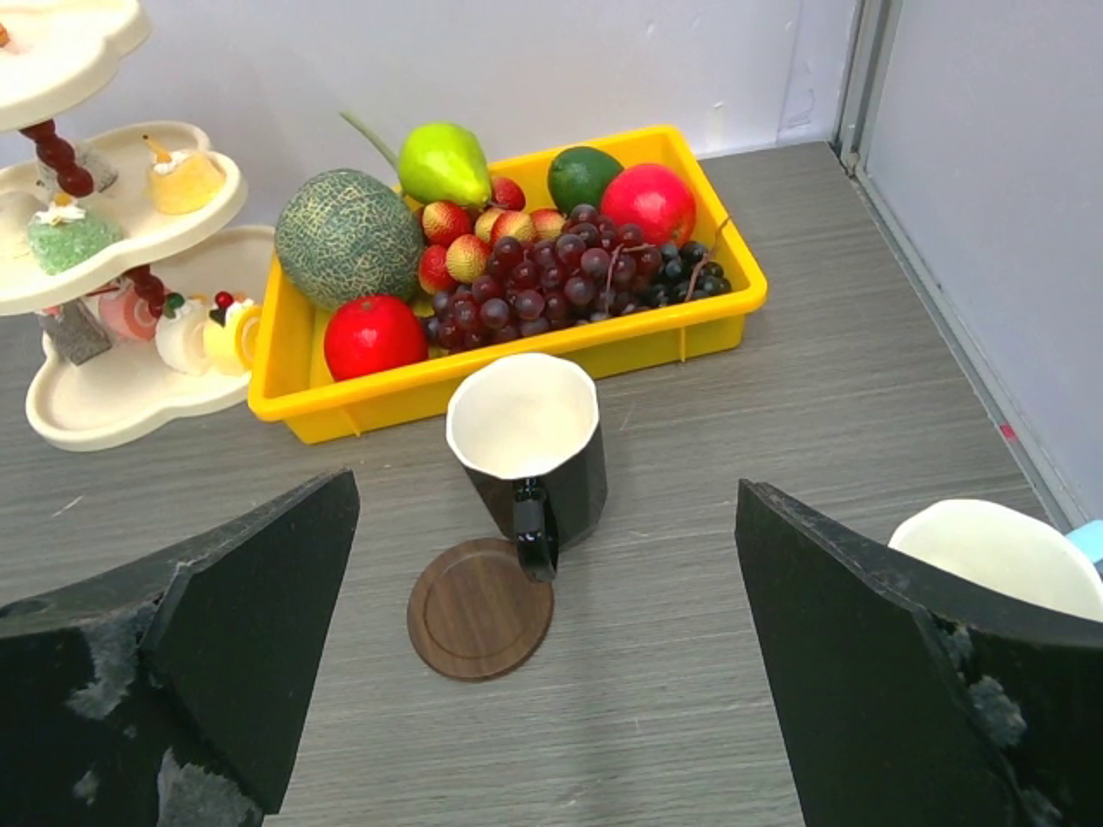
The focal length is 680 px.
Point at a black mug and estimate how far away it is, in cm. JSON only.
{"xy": [523, 426], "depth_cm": 38.5}
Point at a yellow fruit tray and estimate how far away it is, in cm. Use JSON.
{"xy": [376, 395], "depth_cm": 47.1}
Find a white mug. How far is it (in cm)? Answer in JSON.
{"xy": [978, 541], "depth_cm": 29.0}
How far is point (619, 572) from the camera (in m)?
0.41
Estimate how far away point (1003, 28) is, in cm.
45.3
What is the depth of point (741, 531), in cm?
14.5
